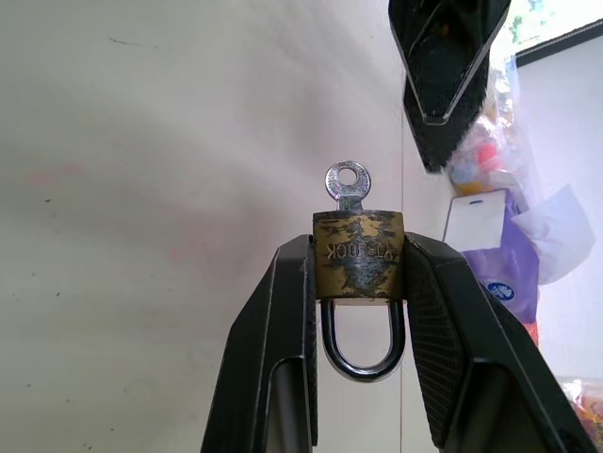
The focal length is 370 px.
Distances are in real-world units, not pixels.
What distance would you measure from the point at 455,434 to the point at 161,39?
6.39 inches

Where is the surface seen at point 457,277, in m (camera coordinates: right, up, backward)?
(0.030, -0.010, -0.069)

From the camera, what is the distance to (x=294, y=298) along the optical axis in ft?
0.228

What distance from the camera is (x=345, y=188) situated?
0.104 m

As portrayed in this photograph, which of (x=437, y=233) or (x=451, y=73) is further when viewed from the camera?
(x=437, y=233)

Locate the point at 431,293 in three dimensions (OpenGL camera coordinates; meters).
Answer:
(0.026, -0.013, -0.071)

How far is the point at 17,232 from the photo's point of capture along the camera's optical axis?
0.099 metres

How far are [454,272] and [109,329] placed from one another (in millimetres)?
98

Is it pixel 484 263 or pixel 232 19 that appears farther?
pixel 484 263

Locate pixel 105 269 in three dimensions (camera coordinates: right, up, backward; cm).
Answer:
(-5.9, -1.3, -11.4)

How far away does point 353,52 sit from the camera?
283mm

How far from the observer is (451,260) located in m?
0.074

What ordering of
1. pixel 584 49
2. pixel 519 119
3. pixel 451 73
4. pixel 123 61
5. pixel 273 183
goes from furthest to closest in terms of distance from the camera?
pixel 584 49, pixel 519 119, pixel 273 183, pixel 123 61, pixel 451 73

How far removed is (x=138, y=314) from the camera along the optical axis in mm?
119

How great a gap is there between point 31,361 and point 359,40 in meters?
0.297

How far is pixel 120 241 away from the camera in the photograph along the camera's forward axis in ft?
0.392

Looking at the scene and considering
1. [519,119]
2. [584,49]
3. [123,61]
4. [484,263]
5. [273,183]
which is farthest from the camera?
[584,49]

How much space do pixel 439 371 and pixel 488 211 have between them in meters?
0.334

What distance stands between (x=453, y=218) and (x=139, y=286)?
331 mm

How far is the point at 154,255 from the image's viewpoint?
128 millimetres

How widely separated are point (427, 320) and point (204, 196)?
0.105 meters

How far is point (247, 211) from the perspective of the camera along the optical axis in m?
0.166

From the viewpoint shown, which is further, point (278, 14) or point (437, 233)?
point (437, 233)
